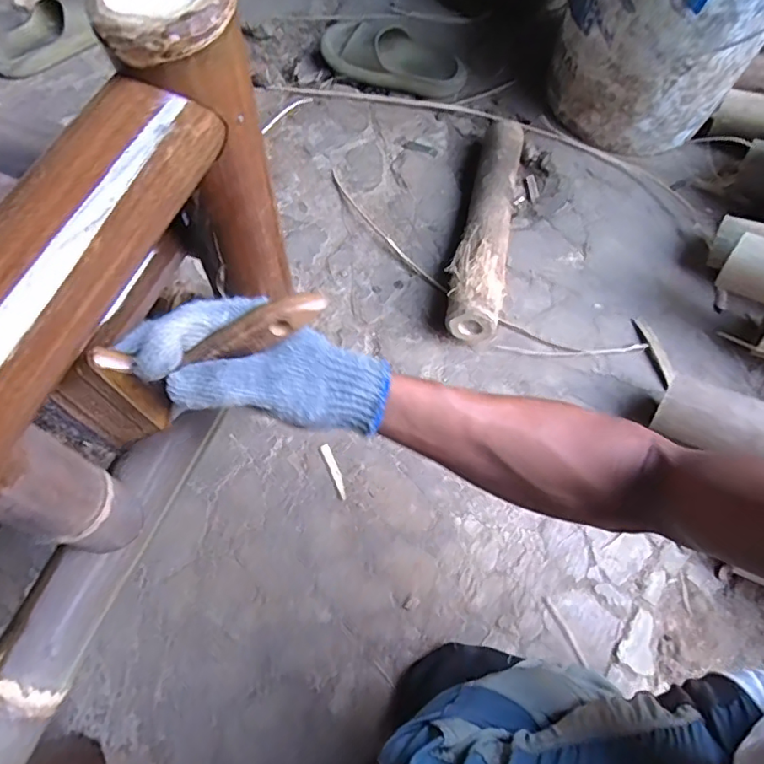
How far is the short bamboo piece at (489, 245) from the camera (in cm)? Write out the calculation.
Edges: (497, 120), (469, 344)
True size across the line of sight ≈ 32.5 cm
Size in pixels = √((497 - 469)² + (344 - 120)²) = 226 px
Focal length ≈ 540 px
Depth = focal length · true size / size in pixels = 540 · 32.5 / 226 = 77.7 cm
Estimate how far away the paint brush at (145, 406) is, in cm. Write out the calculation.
Edges: (59, 424), (318, 294)
True size across the line of sight ≈ 17.6 cm
Size in pixels = √((318 - 59)² + (424 - 294)²) = 290 px
Depth = focal length · true size / size in pixels = 540 · 17.6 / 290 = 32.8 cm
